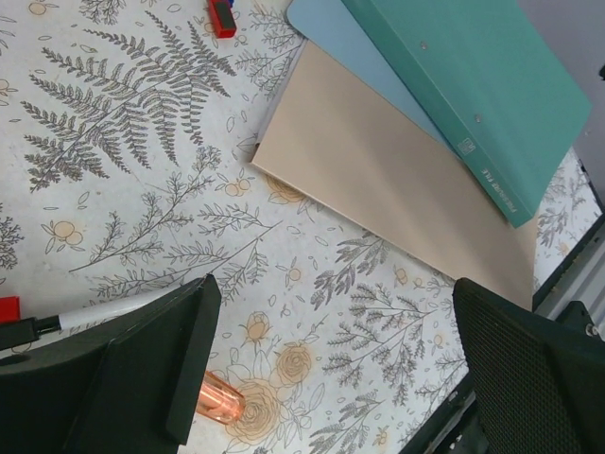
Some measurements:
For alignment with the tan sheet @ (344, 148), what lateral step should the arm take?
Answer: right 0.6 centimetres
Checking alignment with the teal folder @ (480, 71): does the arm go left or right?
Answer: right
How far into the scene is the teal folder @ (480, 71), counting from the camera?
Answer: around 41.6 centimetres
Estimate the left/right move needed to align the gripper with the red marker @ (227, 27).
Answer: left 8.1 centimetres
Would the hand remain short of the tan sheet @ (344, 148) following a 30 centimetres forward move along its axis? Answer yes or no.
Answer: no
